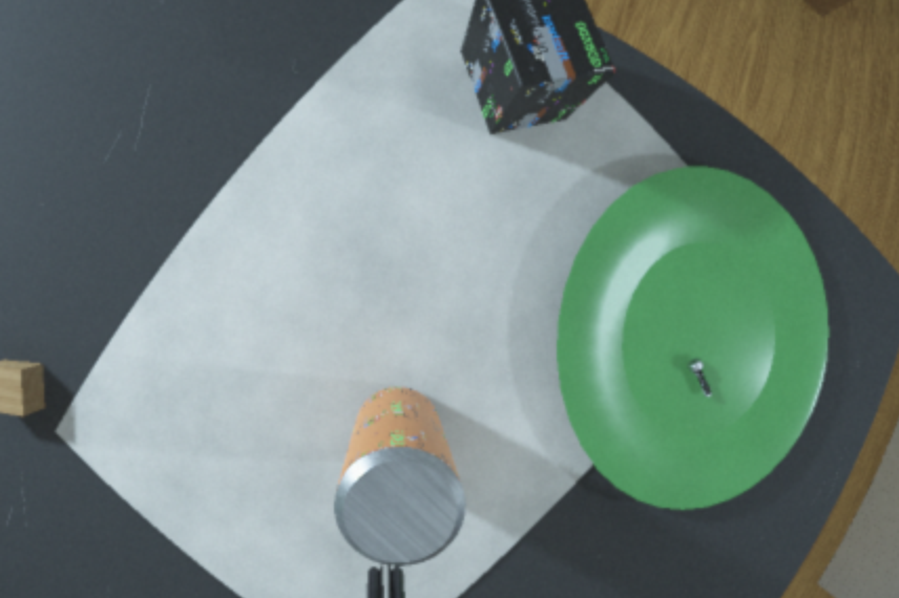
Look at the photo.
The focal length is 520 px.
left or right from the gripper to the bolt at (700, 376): right
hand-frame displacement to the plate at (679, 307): right by 20.0 centimetres, up by 6.4 centimetres, forward by 20.4 centimetres
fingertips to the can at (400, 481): 7.6 centimetres
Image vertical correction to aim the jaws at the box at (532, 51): up
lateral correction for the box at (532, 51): right
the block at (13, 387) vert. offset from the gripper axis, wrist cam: up by 1.0 centimetres
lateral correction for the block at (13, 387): left by 26.7 centimetres
